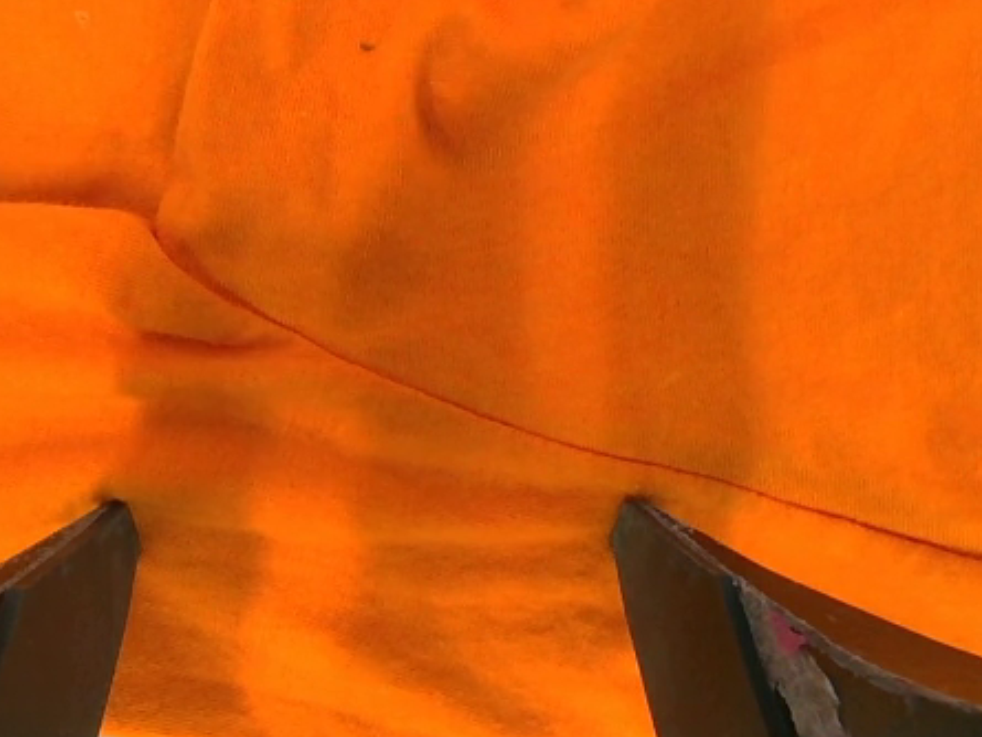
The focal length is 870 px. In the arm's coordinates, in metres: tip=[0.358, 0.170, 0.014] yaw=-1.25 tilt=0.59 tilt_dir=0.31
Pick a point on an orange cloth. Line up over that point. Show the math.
Orange cloth: at (371, 226)
Where the gripper would land: (373, 525)
Error right in the image ≈ 0.000 m
Error up in the image ≈ 0.051 m
Image right, in the arm's axes = (cos(yaw), sin(yaw)) = (cos(-1.25), sin(-1.25)) = (0.315, -0.949)
Image up, in the arm's axes = (-sin(yaw), cos(yaw)) = (0.949, 0.315)
Move = error right · image right + error up · image up = 0.000 · (0.315, -0.949) + 0.051 · (0.949, 0.315) = (0.048, 0.016) m
New position = tip + move = (0.358, 0.170) + (0.048, 0.016) = (0.406, 0.186) m
Length of the move = √(0.048² + 0.016²) = 0.051 m
Lined up before moving (within 0.02 m)? 0.051 ≥ 0.02, so no
